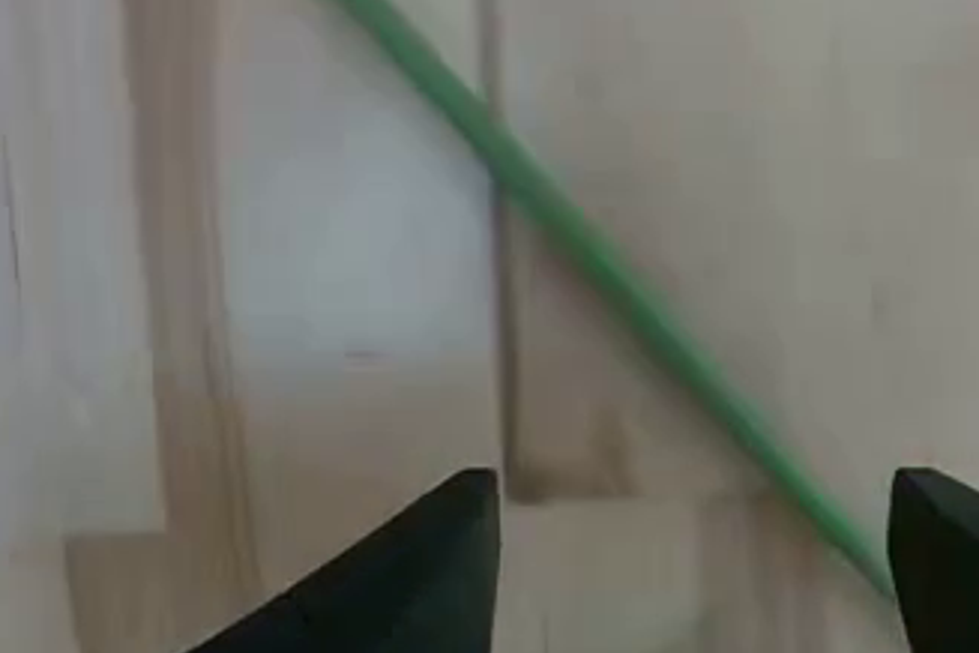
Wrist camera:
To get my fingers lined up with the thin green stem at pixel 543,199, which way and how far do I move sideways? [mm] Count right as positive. -21
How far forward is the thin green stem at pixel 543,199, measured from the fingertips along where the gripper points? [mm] 29
